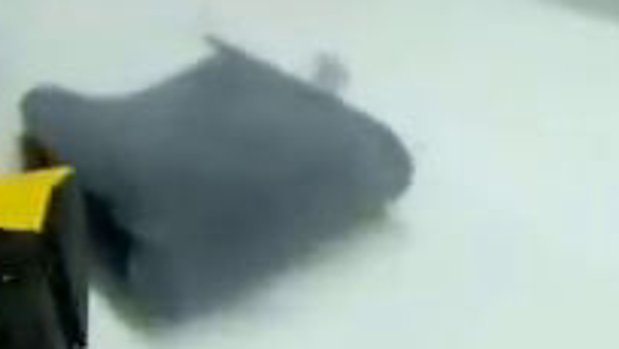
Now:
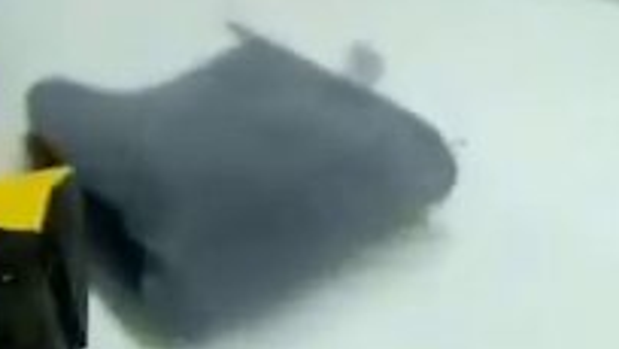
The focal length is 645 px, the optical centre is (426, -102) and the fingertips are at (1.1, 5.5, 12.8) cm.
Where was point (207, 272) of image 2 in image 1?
[188, 257]
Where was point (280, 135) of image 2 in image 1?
[257, 141]
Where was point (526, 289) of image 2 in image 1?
[484, 282]
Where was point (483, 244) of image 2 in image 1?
[450, 243]
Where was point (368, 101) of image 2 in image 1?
[335, 108]
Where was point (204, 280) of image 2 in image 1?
[183, 261]
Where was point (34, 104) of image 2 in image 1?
[28, 109]
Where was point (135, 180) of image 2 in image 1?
[121, 175]
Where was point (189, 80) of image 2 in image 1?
[172, 85]
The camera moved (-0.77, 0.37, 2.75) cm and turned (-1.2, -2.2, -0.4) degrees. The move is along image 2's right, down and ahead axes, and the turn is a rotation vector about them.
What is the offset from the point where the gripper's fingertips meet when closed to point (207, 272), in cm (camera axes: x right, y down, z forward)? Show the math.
In image 1: (188, 257)
Lens distortion: too large to triangulate
Estimated depth ≈ 20.9 cm
Right of the camera ≈ -8.5 cm
Down from the camera ≈ 14.5 cm
Offset = (right, down, depth) - fingertips = (-8.5, 14.5, 20.9) - (1.1, 5.5, 12.8) = (-9.6, 9.0, 8.1) cm
Is that point where the fingertips would close? no
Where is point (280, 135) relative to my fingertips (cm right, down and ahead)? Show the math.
In image 1: (257, 141)
Lens distortion: too large to triangulate
Estimated depth ≈ 29.0 cm
Right of the camera ≈ -7.0 cm
Down from the camera ≈ 11.4 cm
Offset = (right, down, depth) - fingertips = (-7.0, 11.4, 29.0) - (1.1, 5.5, 12.8) = (-8.1, 5.9, 16.2) cm
Is that point where the fingertips would close? no
